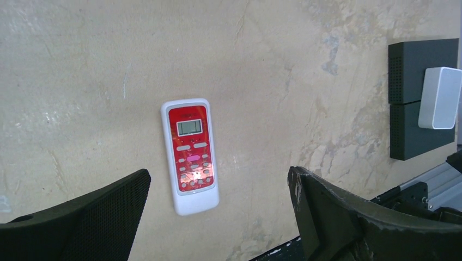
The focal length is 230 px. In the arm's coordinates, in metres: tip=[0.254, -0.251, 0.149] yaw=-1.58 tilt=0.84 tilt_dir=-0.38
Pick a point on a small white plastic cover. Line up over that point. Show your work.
Small white plastic cover: at (443, 77)
Going straight down, the gripper lands at: (185, 146)
Offset right in the image ≈ 0.420 m
Offset up in the image ≈ 0.102 m
Image right, in the arm's axes = (cos(yaw), sin(yaw)) = (cos(-1.58), sin(-1.58)) = (-0.009, -1.000)
Image up, in the arm's axes = (-sin(yaw), cos(yaw)) = (1.000, -0.009)
Move = offset right × image right + offset up × image up = 0.420 × (-0.009, -1.000) + 0.102 × (1.000, -0.009) = (0.098, -0.421) m
Target = tip + move = (0.254, -0.251) + (0.098, -0.421) = (0.352, -0.672) m
Length of the move = √(0.098² + (-0.421)²) = 0.432 m
Lined up before moving (within 0.02 m)? 0.432 ≥ 0.02, so no
